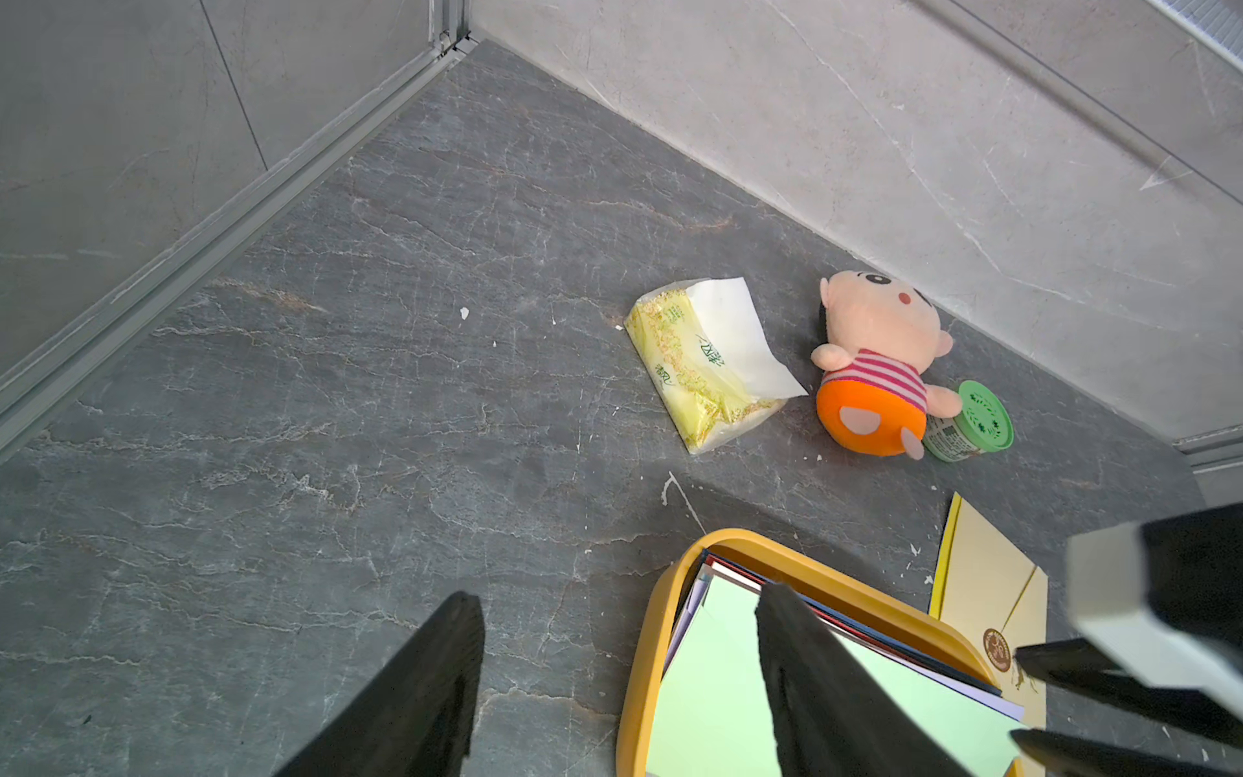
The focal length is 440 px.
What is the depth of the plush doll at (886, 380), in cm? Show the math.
True size ≈ 15.3 cm
Edges: (880, 455), (895, 280)
Size in pixels = sqrt((895 - 880)^2 + (455 - 280)^2) = 176 px
Depth = focal length * true size / size in pixels = 440 * 15.3 / 176 = 38.2 cm
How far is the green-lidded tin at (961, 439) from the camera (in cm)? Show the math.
True size ≈ 8.0 cm
Edges: (941, 460), (999, 401)
Size in pixels = sqrt((999 - 941)^2 + (460 - 401)^2) = 83 px
Depth = focal length * true size / size in pixels = 440 * 8.0 / 83 = 42.4 cm
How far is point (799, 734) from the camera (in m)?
0.078
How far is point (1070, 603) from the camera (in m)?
0.134
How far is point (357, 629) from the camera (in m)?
0.241
